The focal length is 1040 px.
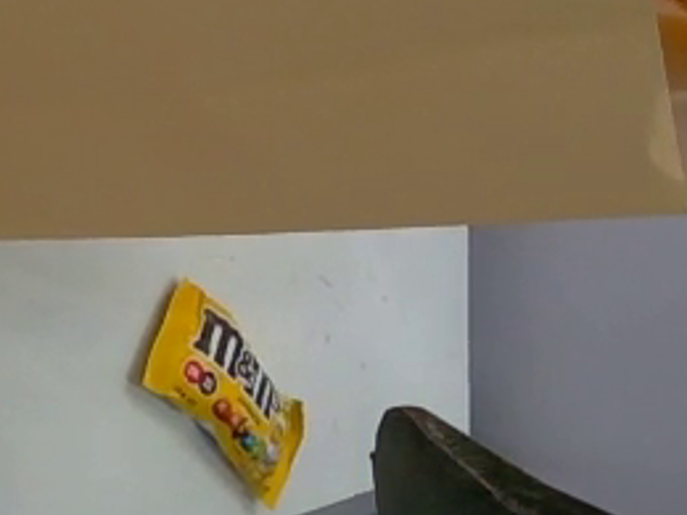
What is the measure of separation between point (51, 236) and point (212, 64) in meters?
0.125

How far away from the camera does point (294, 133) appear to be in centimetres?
28.4

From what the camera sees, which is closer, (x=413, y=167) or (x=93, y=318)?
(x=413, y=167)

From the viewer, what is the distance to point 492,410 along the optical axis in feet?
3.036

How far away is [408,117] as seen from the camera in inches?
10.61

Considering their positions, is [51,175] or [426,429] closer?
[426,429]

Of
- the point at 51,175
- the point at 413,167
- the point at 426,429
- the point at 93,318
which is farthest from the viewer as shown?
the point at 93,318

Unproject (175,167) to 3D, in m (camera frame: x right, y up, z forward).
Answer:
(-0.051, 0.027, 0.312)

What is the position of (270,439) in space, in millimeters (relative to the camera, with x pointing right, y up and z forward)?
(-39, -98, 561)

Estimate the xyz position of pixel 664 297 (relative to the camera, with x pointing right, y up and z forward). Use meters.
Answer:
(0.241, -0.032, 0.865)

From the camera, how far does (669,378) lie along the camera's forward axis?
0.863 metres

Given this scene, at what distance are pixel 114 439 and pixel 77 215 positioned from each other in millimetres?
168

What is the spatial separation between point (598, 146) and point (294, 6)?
0.079 metres

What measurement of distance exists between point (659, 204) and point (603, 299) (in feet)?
2.061

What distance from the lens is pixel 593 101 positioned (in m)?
0.252

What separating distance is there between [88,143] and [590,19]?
0.496 feet

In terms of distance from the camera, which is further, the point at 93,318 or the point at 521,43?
the point at 93,318

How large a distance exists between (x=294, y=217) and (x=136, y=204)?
0.179 ft

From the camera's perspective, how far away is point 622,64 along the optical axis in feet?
0.792

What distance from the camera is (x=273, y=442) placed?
565mm

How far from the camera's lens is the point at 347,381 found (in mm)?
686

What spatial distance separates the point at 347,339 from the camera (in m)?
0.687

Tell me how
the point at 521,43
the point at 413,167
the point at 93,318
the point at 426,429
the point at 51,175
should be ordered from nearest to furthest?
the point at 426,429
the point at 521,43
the point at 413,167
the point at 51,175
the point at 93,318
